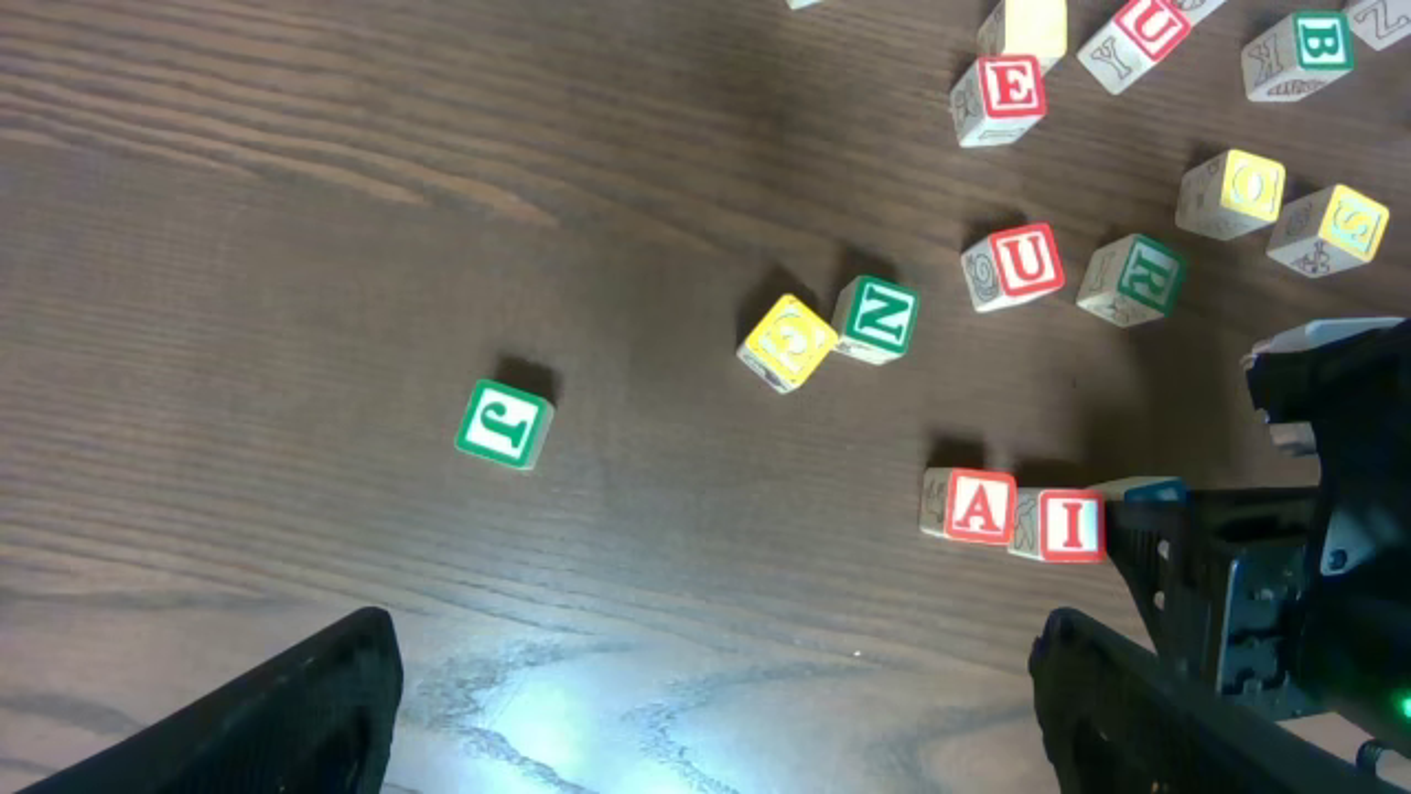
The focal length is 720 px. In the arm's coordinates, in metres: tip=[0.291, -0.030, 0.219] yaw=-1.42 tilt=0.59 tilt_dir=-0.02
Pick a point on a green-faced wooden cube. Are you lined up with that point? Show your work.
Green-faced wooden cube: at (508, 420)
Where the gripper would land: (647, 535)
Error right in the image ≈ -0.059 m
Error up in the image ≈ 0.047 m
Image right, in the arm's axes = (cos(yaw), sin(yaw)) = (cos(-1.42), sin(-1.42)) = (0.150, -0.989)
Image up, in the arm's axes = (-sin(yaw), cos(yaw)) = (0.989, 0.150)
Move = error right · image right + error up · image up = -0.059 · (0.150, -0.989) + 0.047 · (0.989, 0.150) = (0.038, 0.065) m
Target = tip + move = (0.291, -0.030) + (0.038, 0.065) = (0.329, 0.035) m
Distance to move = √(0.038² + 0.065²) = 0.075 m
Lined up (within 0.02 m)? 0.075 ≥ 0.02, so no
